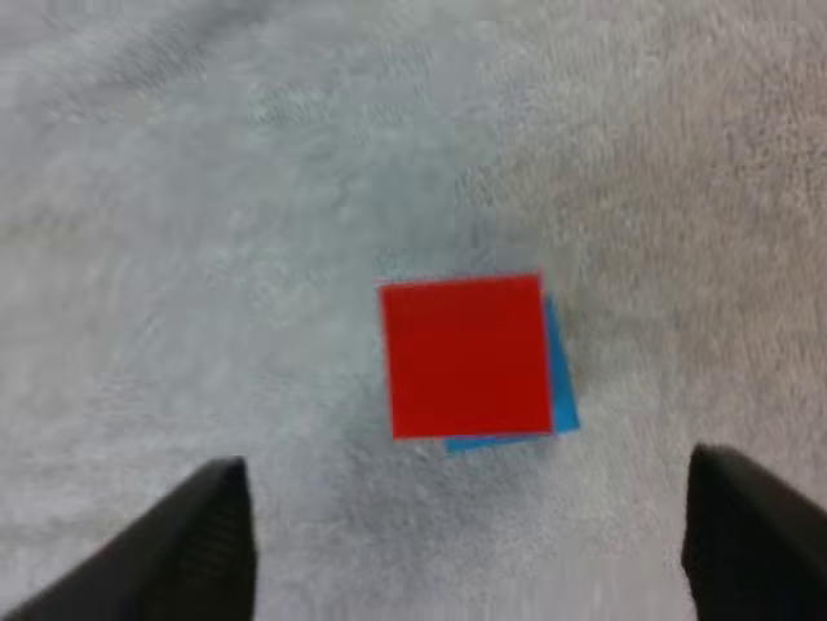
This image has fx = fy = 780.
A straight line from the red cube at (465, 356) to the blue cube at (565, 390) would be 2 inches long.
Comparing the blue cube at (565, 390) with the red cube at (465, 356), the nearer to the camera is the red cube.
